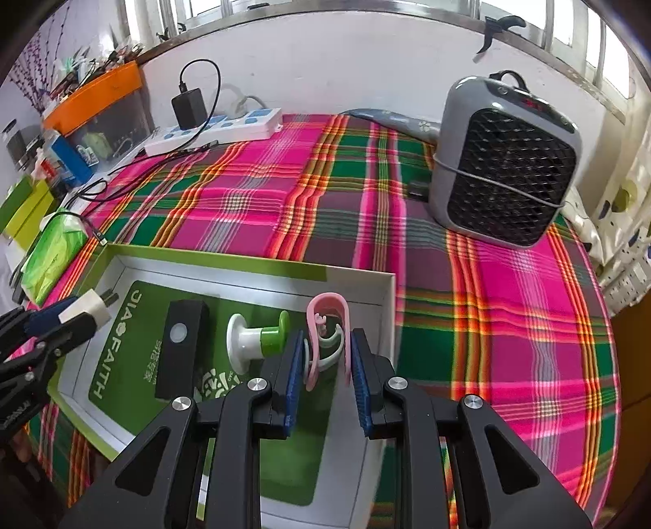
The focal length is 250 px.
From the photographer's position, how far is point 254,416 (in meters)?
0.07

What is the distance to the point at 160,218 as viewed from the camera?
221 millimetres

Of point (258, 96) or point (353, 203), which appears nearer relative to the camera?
point (353, 203)

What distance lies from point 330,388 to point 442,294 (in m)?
0.10

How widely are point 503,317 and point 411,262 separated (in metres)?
0.08

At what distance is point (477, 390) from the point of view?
12.0 cm

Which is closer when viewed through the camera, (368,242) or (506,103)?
(506,103)

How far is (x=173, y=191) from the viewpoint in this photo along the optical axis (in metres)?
0.25

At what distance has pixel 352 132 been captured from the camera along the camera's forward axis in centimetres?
31.4

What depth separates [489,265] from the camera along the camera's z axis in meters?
0.17

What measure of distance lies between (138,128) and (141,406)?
0.60 meters

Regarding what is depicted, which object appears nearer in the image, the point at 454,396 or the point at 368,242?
the point at 454,396

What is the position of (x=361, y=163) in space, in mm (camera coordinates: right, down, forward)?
(43, -123, 260)

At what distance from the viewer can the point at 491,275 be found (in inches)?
6.56

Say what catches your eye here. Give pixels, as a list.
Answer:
- pink clip (328,338)

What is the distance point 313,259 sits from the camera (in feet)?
0.60

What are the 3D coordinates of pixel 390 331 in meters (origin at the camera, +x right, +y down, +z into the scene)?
(0.031, 0.027, 0.113)

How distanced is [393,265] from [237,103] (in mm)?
349
